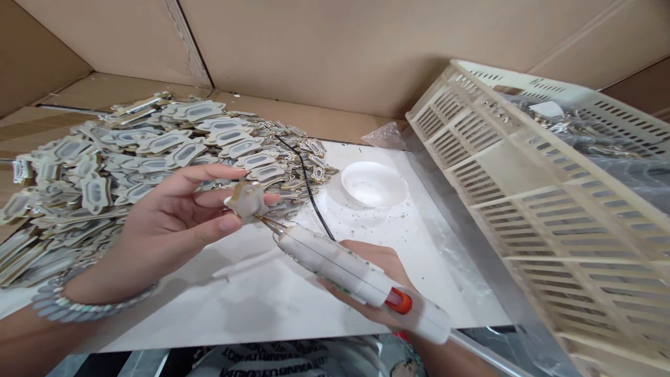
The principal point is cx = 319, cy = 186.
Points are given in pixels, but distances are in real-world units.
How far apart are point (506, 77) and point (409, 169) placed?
0.297 m

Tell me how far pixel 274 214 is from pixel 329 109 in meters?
0.405

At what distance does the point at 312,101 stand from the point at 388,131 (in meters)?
0.219

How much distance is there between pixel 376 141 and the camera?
402 mm

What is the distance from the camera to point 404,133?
42.4 cm

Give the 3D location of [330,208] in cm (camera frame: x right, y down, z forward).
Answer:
(1.8, 5.0, 27.9)

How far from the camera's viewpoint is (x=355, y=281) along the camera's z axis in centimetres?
8.9

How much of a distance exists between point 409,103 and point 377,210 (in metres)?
0.411

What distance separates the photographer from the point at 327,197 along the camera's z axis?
289 mm

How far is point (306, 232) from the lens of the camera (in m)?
0.108

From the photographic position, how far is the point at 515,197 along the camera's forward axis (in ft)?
0.705

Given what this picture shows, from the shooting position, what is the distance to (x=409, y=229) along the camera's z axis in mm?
281

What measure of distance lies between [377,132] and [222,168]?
1.274 ft

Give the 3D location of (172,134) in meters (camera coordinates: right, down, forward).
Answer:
(-0.173, -0.081, 0.193)

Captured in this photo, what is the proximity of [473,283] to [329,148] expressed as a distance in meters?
0.394

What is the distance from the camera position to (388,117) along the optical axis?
0.486 meters

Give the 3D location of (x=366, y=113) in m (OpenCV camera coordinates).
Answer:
(0.130, -0.269, 0.458)

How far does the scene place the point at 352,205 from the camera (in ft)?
0.949
